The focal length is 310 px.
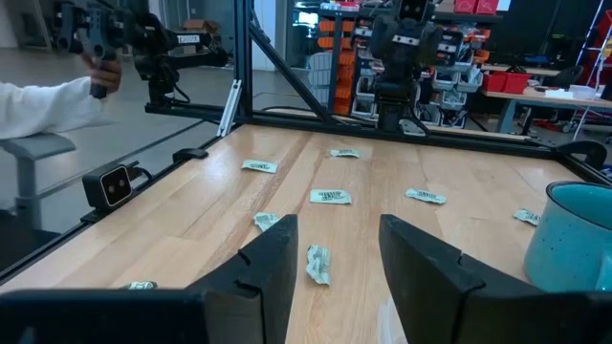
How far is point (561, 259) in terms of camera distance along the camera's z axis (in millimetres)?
283

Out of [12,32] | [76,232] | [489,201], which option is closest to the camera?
[76,232]

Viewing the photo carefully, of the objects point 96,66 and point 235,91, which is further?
point 235,91

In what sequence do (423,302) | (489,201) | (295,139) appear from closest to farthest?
(423,302) → (489,201) → (295,139)

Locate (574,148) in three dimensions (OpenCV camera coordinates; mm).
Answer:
(566, -54, 649)

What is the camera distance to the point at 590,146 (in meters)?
0.640

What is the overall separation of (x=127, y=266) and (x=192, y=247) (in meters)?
0.065

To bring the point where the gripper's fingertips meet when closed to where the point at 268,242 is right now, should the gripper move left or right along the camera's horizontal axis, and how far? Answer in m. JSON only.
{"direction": "left", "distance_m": 0.021}

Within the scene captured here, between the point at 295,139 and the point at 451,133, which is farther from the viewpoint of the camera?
the point at 451,133

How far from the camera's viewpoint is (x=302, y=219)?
40.7cm

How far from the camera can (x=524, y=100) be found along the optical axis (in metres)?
1.991

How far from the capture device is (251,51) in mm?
718

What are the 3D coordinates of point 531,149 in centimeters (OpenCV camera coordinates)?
(49.2, -5.4, 67.3)

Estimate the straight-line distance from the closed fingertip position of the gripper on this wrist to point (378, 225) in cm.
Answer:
31.1

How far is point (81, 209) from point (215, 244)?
0.754 feet

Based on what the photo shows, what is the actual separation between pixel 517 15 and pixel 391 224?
4.529 m

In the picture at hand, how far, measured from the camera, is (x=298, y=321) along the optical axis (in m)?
0.264

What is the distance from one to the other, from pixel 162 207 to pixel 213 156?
7.54 inches

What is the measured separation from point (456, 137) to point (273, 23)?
4918 mm

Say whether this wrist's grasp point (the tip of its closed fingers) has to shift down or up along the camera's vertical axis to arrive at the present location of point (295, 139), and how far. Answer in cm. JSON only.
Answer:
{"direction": "up", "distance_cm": 9.5}

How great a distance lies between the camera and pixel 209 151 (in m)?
0.606

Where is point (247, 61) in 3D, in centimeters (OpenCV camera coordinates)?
(-14.1, -26.4, 72.3)

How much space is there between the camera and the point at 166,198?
0.435 m

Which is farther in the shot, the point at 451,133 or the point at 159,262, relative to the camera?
the point at 451,133

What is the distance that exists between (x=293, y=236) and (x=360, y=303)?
22.8 cm

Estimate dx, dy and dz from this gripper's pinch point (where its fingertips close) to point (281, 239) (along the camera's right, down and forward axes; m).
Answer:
(-0.017, -0.001, -0.027)

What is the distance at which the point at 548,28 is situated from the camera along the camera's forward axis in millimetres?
3481
